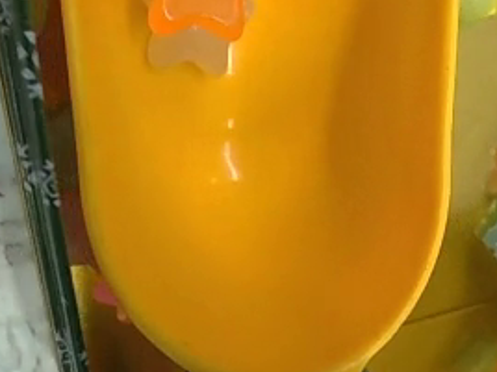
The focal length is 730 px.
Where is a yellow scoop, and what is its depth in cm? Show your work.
Pixel: (266, 198)
Edges: (102, 270), (424, 283)
Span in the image = sqrt((424 - 102)**2 + (283 - 270)**2) = 322 px
Real span ~ 5.5 cm
Depth = focal length * real span / span in the image = 730 * 5.5 / 322 = 12.5 cm
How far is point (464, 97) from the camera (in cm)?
18.3
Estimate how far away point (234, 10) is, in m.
0.127
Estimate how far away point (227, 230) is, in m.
0.132
